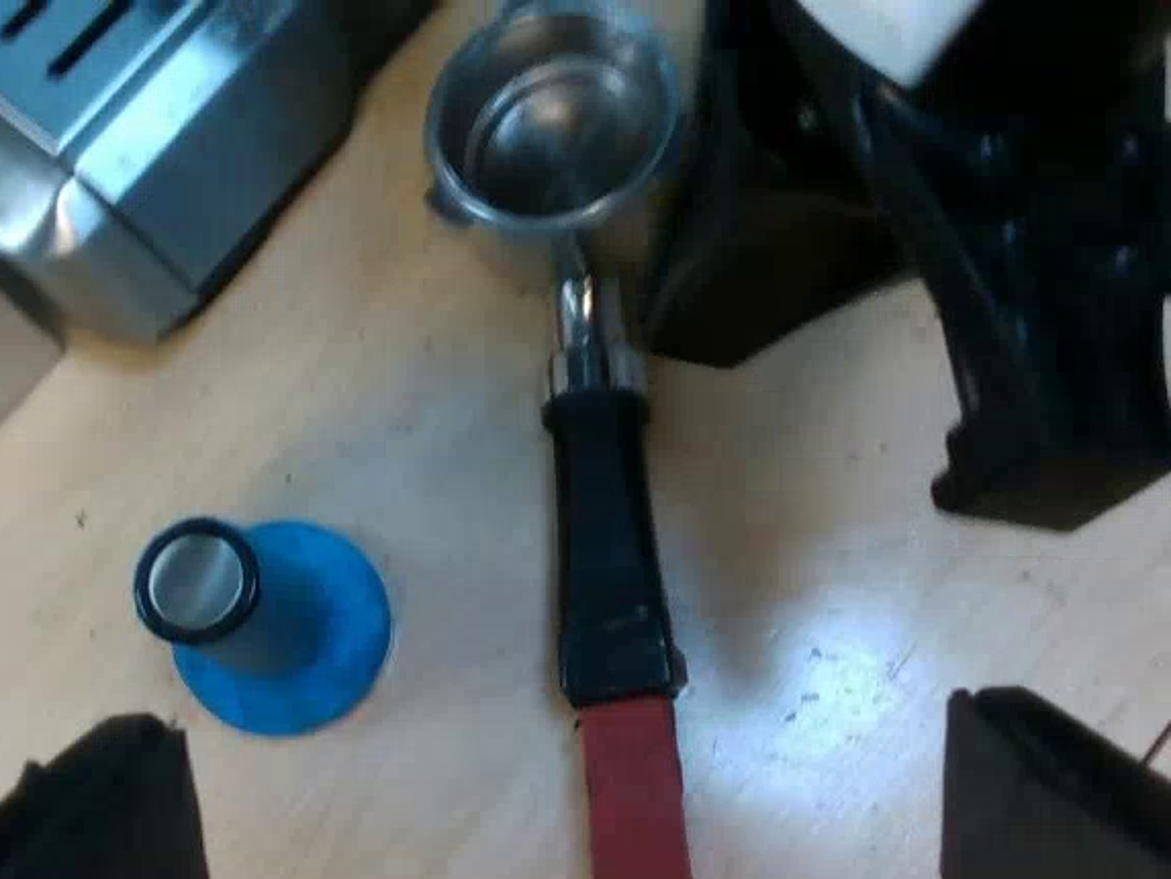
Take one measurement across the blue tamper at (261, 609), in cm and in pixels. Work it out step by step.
Actual span ≈ 4.9 cm
Edge pixels: (259, 734), (264, 522)
Span in pixels = √((264 - 259)² + (734 - 522)²) = 212 px
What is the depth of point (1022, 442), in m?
0.140
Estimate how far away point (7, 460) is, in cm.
31.0
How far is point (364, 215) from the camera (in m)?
0.319
